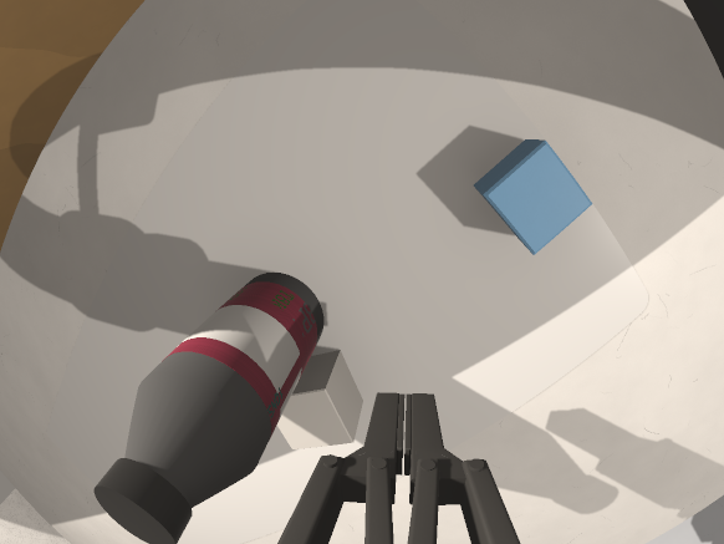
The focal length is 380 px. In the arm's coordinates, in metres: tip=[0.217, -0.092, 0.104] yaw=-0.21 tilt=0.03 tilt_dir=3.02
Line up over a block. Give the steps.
Block: pixel (322, 405)
Spot straight below the gripper: (411, 328)
Error right in the image ~ -0.043 m
Error up in the image ~ -0.028 m
Image right, in the arm's axes = (cos(yaw), sin(yaw)) = (cos(-0.21), sin(-0.21)) = (0.978, -0.208)
Image up, in the arm's axes = (-sin(yaw), cos(yaw)) = (0.208, 0.978)
Move = error right * image right + error up * image up = -0.043 * (0.978, -0.208) + (-0.028) * (0.208, 0.978) = (-0.048, -0.018) m
Goal = tip + move = (0.217, -0.092) + (-0.048, -0.018) = (0.169, -0.110) m
Distance to move = sqrt((-0.048)**2 + (-0.018)**2) = 0.051 m
Lined up before the move (within 0.02 m)? 0.051 >= 0.02, so no
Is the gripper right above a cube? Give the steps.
Cube: pixel (534, 193)
Spot straight below the gripper: (411, 328)
Error right in the image ~ 0.051 m
Error up in the image ~ 0.081 m
Image right, in the arm's axes = (cos(yaw), sin(yaw)) = (cos(-0.21), sin(-0.21)) = (0.978, -0.208)
Image up, in the arm's axes = (-sin(yaw), cos(yaw)) = (0.208, 0.978)
Move = error right * image right + error up * image up = 0.051 * (0.978, -0.208) + 0.081 * (0.208, 0.978) = (0.067, 0.069) m
Goal = tip + move = (0.217, -0.092) + (0.067, 0.069) = (0.284, -0.023) m
Distance to move = sqrt(0.067**2 + 0.069**2) = 0.096 m
Lined up (within 0.02 m)? 0.096 >= 0.02, so no
